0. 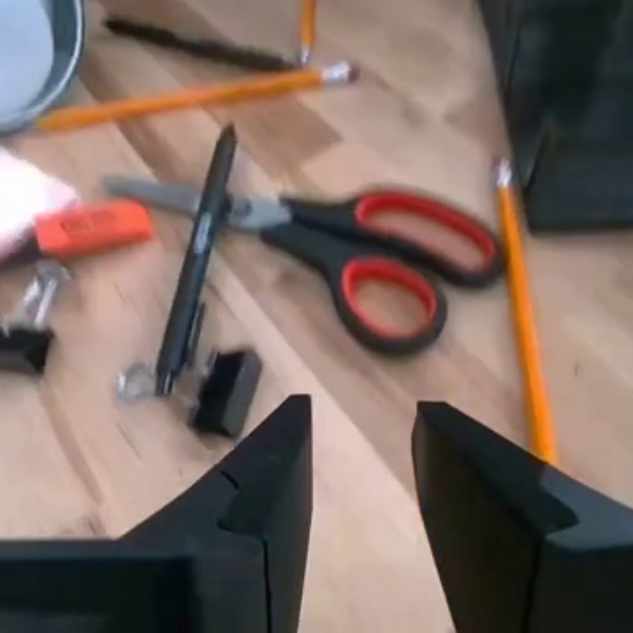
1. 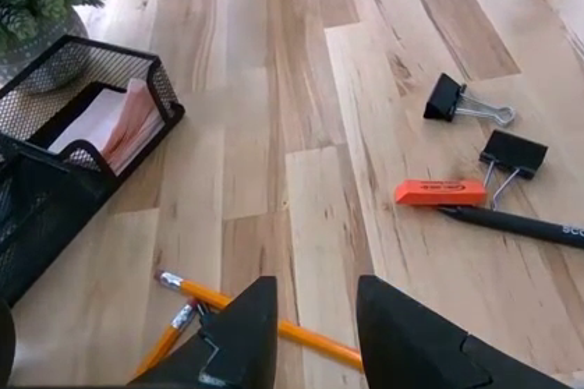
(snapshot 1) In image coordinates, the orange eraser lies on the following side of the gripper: right.
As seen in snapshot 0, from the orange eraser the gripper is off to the right.
